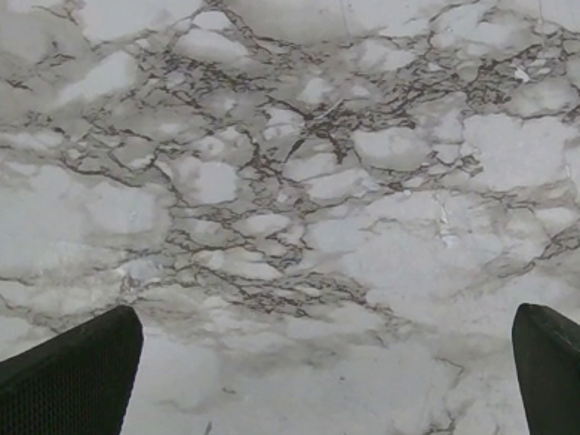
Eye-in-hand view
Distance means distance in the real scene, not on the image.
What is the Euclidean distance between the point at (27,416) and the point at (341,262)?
22.8 cm
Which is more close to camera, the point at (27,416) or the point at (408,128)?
the point at (27,416)
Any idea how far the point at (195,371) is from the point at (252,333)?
3.2 cm
